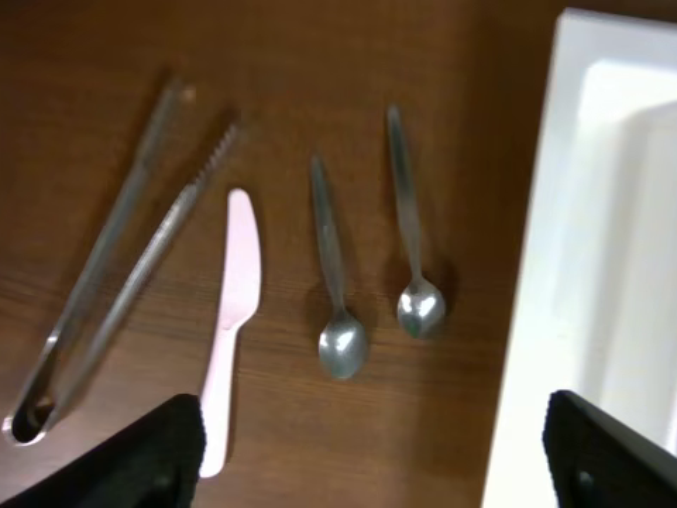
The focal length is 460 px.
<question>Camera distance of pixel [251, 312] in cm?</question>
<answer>27.9</answer>
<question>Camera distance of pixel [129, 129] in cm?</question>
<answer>27.6</answer>
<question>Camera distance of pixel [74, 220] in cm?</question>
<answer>28.3</answer>
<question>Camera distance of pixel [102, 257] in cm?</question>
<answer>28.3</answer>
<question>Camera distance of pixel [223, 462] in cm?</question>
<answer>28.9</answer>
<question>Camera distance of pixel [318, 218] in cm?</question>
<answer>27.1</answer>
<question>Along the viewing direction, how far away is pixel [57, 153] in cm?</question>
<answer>28.1</answer>
